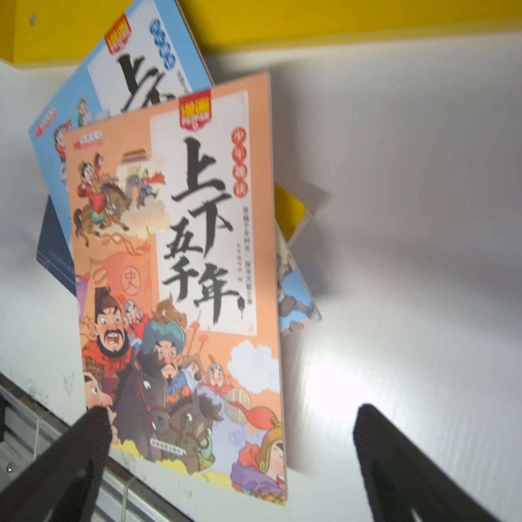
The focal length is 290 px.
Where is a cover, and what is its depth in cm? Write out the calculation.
Position in the image: (172, 198)
Edge pixels: (167, 103), (184, 472)
Span in the image = sqrt((184 - 167)**2 + (472 - 103)**2) = 369 px
True span ~ 23.6 cm
Distance = focal length * true span / span in the image = 290 * 23.6 / 369 = 18.5 cm
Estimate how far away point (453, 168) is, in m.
0.149
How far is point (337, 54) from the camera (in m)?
0.172
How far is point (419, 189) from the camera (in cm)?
15.6
